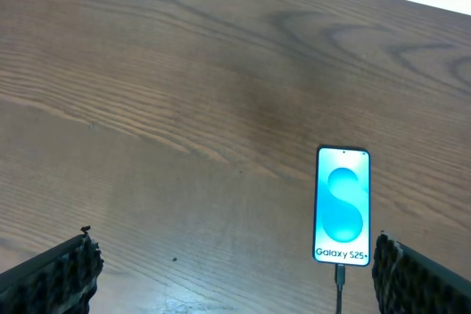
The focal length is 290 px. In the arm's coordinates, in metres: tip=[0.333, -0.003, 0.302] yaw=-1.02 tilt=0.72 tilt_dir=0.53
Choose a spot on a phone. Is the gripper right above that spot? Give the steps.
Phone: at (341, 229)
Spot straight below the gripper: (234, 236)
Gap right in the image ≈ 0.144 m
Gap up in the image ≈ 0.010 m
Image right, in the arm's axes = (cos(yaw), sin(yaw)) = (cos(-1.02), sin(-1.02)) = (0.523, -0.852)
Image up, in the arm's axes = (-sin(yaw), cos(yaw)) = (0.852, 0.523)
Move = gap right · image right + gap up · image up = 0.144 · (0.523, -0.852) + 0.010 · (0.852, 0.523) = (0.084, -0.117) m
New position = tip + move = (0.333, -0.003) + (0.084, -0.117) = (0.417, -0.120) m
Distance to move = √(0.084² + (-0.117)²) = 0.144 m
Lined up (within 0.02 m)? 0.144 ≥ 0.02, so no
